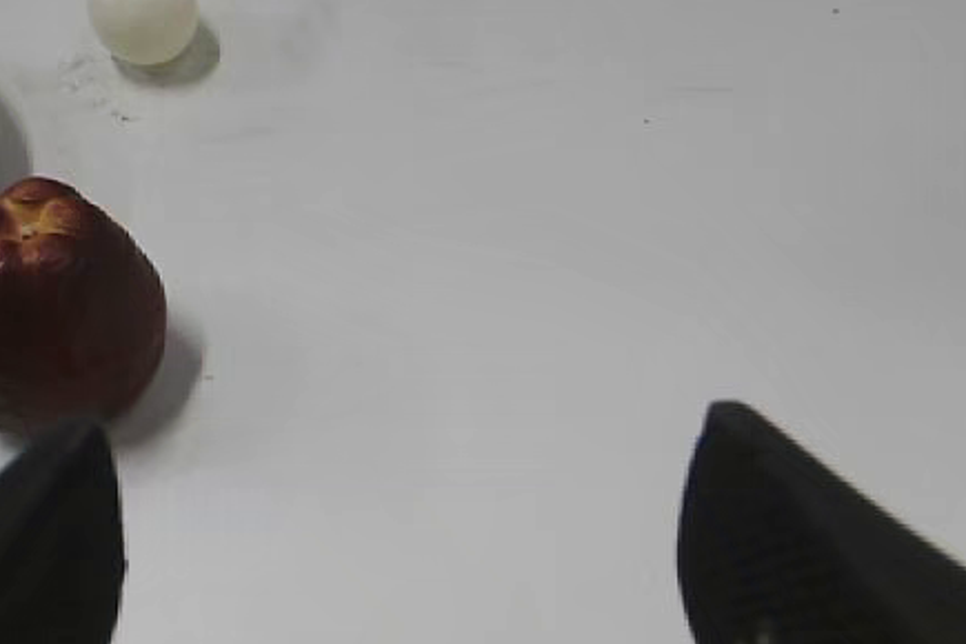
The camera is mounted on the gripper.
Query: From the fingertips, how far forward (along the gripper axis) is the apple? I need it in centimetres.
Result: 21.3
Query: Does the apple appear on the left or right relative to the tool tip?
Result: left
